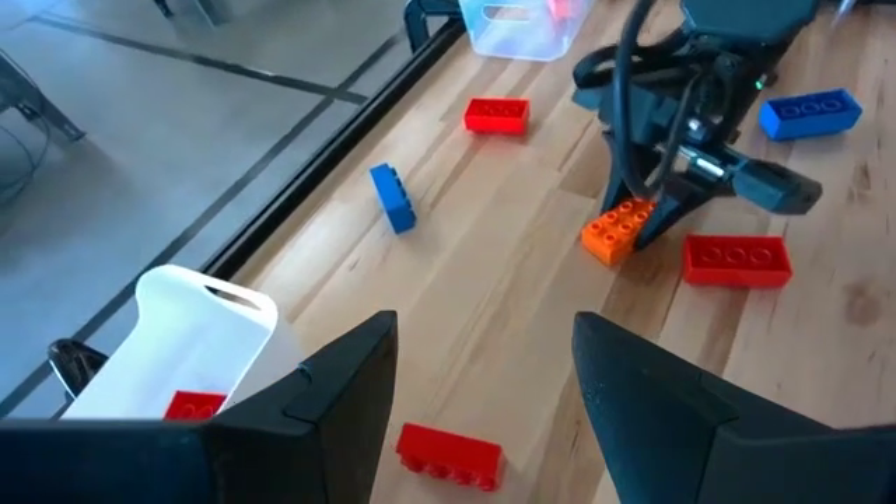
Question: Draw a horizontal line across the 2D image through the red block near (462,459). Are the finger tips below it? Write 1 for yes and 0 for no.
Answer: 0.

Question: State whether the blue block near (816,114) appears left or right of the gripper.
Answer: Right.

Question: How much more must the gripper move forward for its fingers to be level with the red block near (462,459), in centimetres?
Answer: 12.2 cm.

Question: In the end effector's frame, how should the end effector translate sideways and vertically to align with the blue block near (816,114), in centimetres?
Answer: Right: 30.6 cm, then up: 3.8 cm.

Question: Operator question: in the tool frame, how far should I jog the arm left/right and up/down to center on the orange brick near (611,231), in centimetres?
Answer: Right: 11.6 cm, then down: 4.9 cm.

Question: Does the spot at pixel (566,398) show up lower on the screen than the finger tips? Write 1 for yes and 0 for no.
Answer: 1.

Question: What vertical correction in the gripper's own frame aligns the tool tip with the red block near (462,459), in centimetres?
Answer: Down: 15.7 cm.

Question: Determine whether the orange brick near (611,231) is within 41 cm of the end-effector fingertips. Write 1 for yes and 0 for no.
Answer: 1

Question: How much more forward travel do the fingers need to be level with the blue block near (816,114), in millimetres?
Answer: 313 mm.

